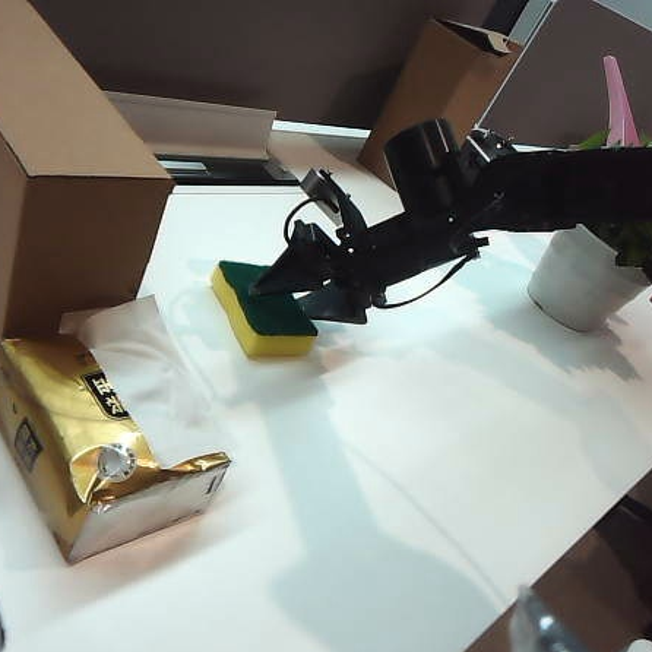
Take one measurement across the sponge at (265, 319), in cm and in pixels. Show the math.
Physical span ≈ 11.4 cm
Edge pixels: (223, 261), (291, 355)
Span in pixels = √((291 − 223)² + (355 − 261)²) = 116 px
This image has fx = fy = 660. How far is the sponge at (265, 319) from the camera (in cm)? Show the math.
Depth = focal length × physical span / span in pixels = 660 × 11.4 / 116 = 64.9 cm
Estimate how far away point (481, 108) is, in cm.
107.4
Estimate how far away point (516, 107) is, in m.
1.45
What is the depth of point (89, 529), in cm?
37.6
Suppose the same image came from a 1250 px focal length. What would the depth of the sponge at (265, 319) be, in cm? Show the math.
Depth = focal length × physical span / span in pixels = 1250 × 11.4 / 116 = 122.8 cm
